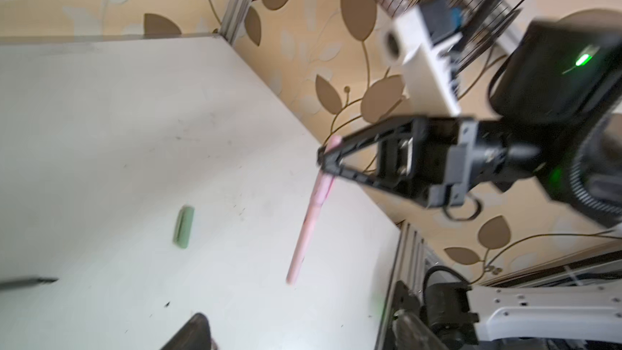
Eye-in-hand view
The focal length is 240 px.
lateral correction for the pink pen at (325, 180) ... right
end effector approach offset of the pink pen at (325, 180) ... 13.7cm
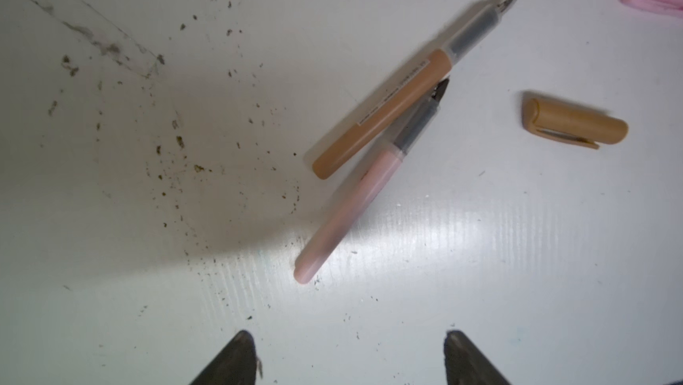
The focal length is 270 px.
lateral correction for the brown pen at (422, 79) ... right
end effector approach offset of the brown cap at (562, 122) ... 7.6cm
